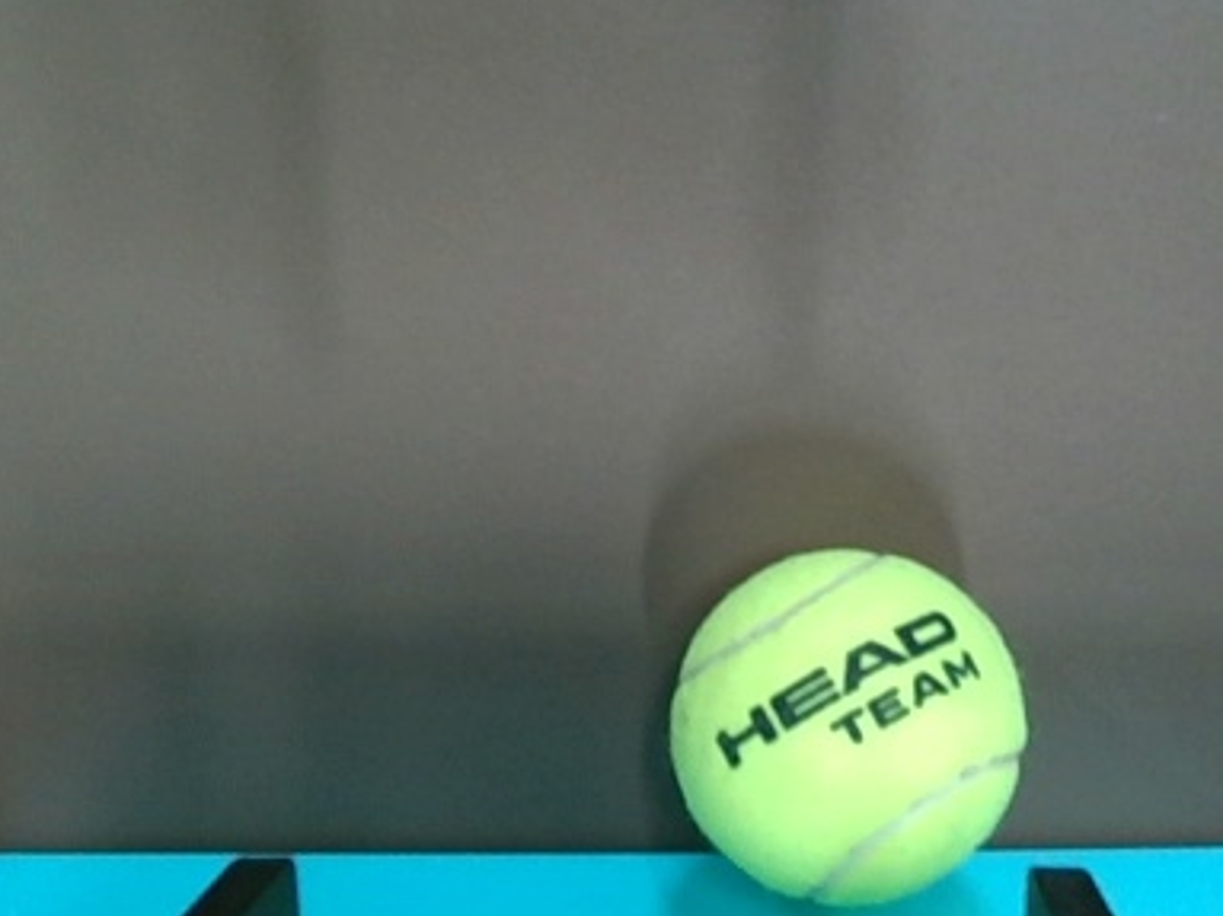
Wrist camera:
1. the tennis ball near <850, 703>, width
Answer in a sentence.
I'd say 0.062 m.
